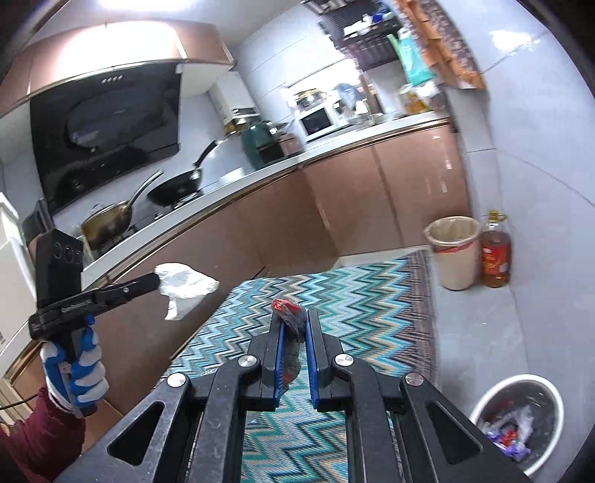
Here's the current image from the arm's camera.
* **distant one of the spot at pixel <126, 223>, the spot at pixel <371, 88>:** The spot at pixel <371, 88>.
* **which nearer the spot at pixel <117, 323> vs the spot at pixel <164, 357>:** The spot at pixel <117, 323>.
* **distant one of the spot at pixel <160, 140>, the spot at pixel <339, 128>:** The spot at pixel <339, 128>.
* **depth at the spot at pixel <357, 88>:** 116.9 centimetres.
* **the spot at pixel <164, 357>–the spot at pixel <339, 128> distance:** 180.2 centimetres.
